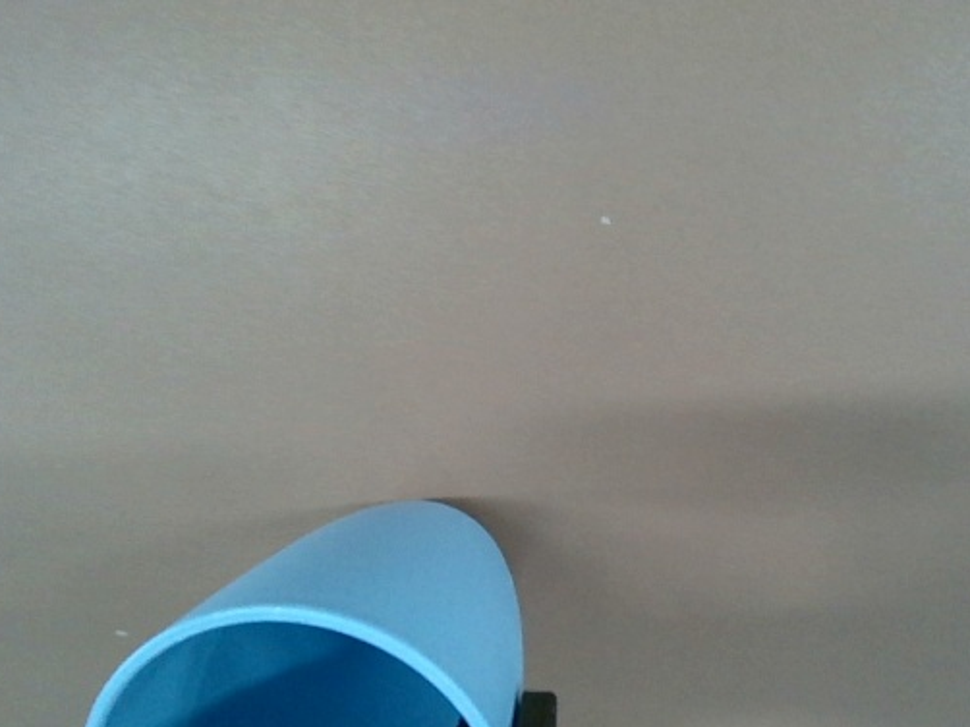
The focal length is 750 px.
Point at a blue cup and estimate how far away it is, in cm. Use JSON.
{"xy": [331, 671], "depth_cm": 19.2}
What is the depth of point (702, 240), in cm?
21.3
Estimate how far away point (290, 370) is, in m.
0.221
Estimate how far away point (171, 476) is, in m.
0.229
